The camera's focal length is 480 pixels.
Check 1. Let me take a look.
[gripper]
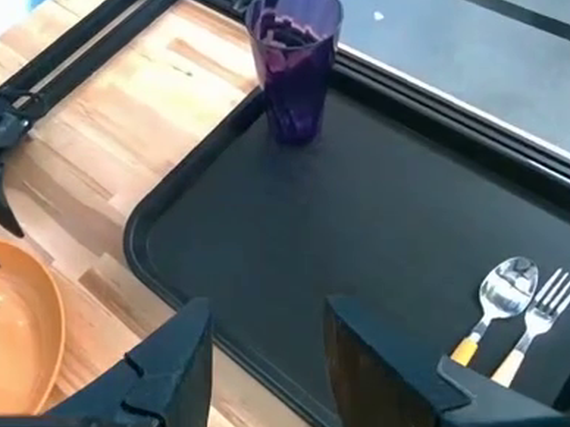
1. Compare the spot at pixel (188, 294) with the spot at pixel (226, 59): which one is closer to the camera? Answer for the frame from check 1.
The spot at pixel (188, 294)
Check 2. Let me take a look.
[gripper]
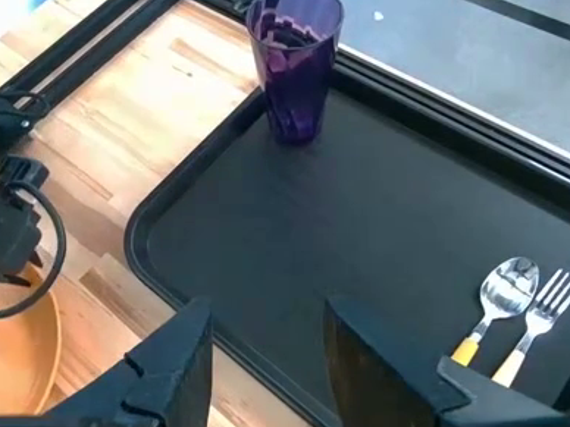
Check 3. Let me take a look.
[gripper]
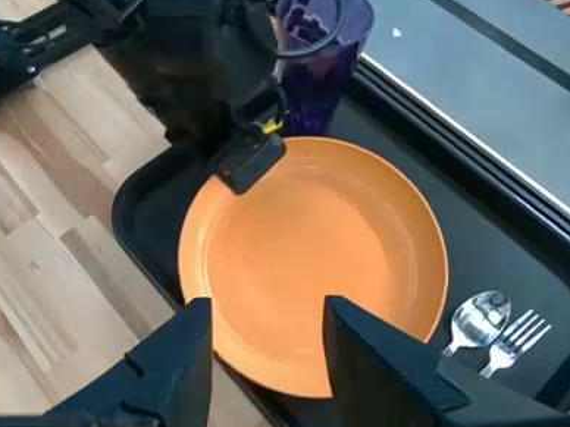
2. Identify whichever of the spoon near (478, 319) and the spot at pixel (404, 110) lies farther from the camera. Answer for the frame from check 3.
The spot at pixel (404, 110)
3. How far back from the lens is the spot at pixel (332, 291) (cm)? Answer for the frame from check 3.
49.4cm
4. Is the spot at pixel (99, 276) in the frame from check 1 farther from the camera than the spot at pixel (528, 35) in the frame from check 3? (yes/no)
No
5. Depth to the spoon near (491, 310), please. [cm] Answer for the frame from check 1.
47.6cm
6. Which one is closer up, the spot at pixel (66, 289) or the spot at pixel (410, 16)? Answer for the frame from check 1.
The spot at pixel (66, 289)
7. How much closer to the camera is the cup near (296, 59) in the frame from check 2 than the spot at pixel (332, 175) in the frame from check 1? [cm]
10.2cm
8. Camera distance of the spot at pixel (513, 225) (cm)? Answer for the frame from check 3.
54.9cm
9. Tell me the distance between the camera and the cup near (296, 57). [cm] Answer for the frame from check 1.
45.4cm
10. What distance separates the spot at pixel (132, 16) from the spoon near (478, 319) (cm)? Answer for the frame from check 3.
41.6cm
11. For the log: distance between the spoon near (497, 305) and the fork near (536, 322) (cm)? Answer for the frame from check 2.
3.6cm
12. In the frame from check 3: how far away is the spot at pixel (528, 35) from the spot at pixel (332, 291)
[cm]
184.8cm
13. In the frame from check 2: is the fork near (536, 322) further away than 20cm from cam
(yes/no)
Yes
